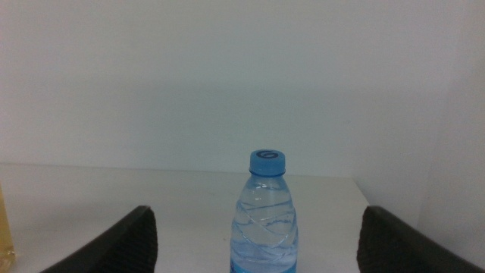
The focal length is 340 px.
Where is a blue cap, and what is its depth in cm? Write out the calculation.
Pixel: (267, 163)
Edge pixels: (250, 163), (284, 163)
Apparent size = 284 - 250 = 34 px
Real size ≈ 3.0 cm
Distance from the camera = focal length · real size / apparent size = 340 · 3.0 / 34 = 30.0 cm
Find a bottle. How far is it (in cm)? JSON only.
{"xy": [265, 228], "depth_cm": 29.8}
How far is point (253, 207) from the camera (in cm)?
30.3
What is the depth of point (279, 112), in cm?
61.3
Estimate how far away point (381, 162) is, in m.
0.638
